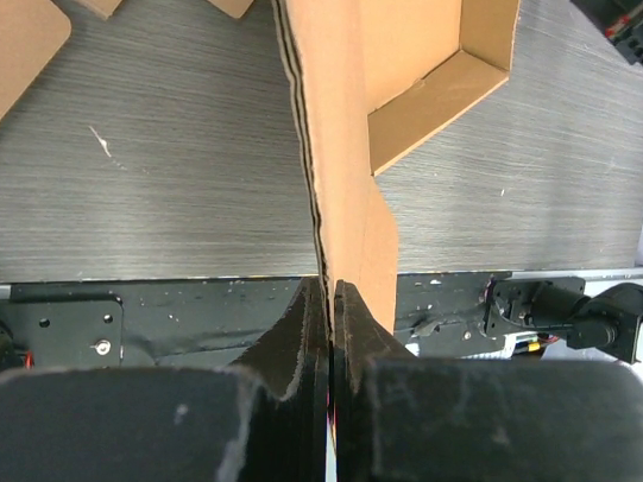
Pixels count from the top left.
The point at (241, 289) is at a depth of 401 mm.
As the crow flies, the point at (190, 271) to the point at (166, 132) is 109 mm.
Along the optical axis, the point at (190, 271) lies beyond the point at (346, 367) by 297 mm.
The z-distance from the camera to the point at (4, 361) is 223 mm.
